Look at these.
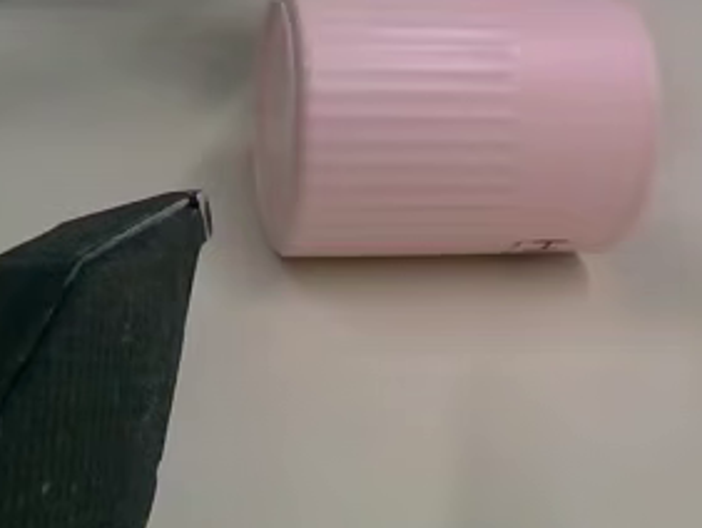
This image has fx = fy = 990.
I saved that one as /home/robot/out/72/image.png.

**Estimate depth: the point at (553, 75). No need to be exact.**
Approximately 0.25 m.

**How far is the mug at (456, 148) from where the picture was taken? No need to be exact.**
Close to 0.24 m.

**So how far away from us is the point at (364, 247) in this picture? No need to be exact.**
It's roughly 0.26 m from the lens.

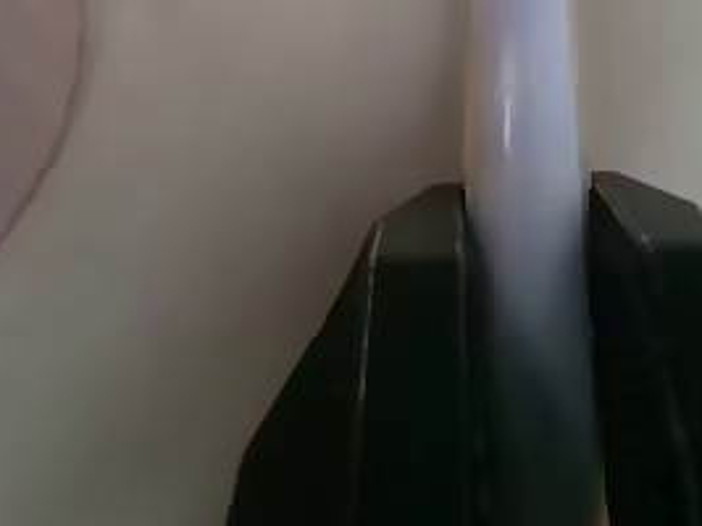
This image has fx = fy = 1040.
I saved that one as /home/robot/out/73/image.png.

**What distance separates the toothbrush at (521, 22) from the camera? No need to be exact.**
Roughly 0.09 m from the viewpoint.

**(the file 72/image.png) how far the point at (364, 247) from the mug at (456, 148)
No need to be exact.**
It's about 0.04 m.

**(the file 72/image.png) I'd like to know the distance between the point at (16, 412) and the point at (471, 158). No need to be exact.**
That's roughly 0.19 m.

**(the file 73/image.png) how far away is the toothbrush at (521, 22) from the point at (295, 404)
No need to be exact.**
It's about 0.04 m.

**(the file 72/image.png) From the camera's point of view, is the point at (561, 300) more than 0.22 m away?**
yes

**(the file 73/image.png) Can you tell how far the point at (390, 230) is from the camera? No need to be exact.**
0.08 m or so.

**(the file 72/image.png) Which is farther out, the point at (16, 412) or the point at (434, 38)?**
It would be the point at (434, 38).

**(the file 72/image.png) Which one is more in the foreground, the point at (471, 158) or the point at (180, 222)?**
The closer one is the point at (180, 222).

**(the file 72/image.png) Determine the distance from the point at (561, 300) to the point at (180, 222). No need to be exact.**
Just about 0.21 m.

